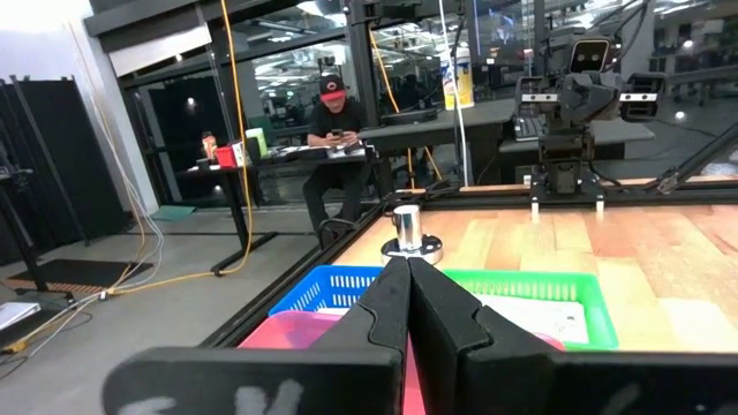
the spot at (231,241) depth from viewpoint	3.76 m
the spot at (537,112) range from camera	0.53 m
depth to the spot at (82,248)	4.38 m
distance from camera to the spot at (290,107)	4.07 m
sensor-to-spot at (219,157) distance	2.64 m
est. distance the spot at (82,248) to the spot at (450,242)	5.19 m
